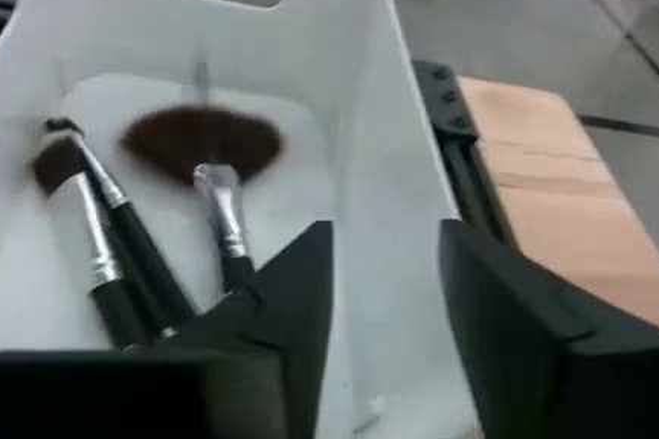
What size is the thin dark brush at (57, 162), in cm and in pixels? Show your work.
Physical size ≈ 2.0 cm
Edges: (35, 179), (79, 148)
Apparent size = √((79 - 35)² + (179 - 148)²) = 54 px
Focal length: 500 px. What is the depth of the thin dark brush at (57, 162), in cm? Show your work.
Depth = focal length · physical size / apparent size = 500 · 2.0 / 54 = 18.5 cm
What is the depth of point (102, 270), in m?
0.165
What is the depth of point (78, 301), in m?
0.169
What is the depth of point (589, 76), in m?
2.374
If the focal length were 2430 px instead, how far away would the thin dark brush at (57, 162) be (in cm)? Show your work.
Depth = focal length · physical size / apparent size = 2430 · 2.0 / 54 = 90.0 cm
